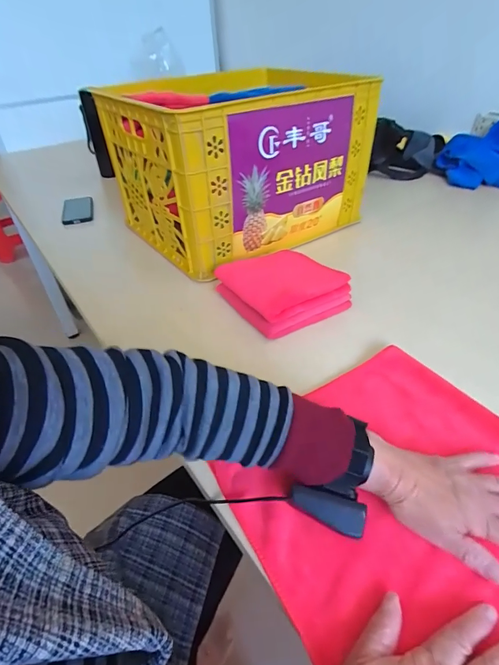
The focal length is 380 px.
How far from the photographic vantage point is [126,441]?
0.274 meters

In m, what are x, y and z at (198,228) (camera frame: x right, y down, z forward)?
(-0.089, -0.181, 0.656)

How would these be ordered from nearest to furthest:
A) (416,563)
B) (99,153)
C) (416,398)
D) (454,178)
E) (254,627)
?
1. (416,563)
2. (416,398)
3. (254,627)
4. (454,178)
5. (99,153)

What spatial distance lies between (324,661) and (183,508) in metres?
0.285

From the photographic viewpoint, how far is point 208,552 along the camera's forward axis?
0.504 m

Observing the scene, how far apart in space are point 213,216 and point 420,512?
537 mm

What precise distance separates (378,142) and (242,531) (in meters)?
1.445

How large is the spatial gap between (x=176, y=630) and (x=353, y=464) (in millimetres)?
311

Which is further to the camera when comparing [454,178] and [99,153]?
[99,153]

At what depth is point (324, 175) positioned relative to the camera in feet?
2.530

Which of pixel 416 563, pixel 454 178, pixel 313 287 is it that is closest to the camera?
pixel 416 563

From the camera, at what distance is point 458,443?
417mm

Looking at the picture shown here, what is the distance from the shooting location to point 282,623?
99.8 cm

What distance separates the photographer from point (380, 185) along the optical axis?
4.063ft

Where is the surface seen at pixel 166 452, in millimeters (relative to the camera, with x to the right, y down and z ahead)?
(-71, 103, 322)

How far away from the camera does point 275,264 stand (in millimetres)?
677

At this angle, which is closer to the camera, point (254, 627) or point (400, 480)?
point (400, 480)

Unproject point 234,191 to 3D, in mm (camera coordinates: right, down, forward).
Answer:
(-26, -253, 674)

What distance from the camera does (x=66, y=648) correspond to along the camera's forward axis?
173 mm

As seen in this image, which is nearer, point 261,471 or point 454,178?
point 261,471

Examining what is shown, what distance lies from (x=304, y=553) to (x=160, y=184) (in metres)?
0.633

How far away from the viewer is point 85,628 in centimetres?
18.4

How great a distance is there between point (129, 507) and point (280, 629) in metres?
0.748
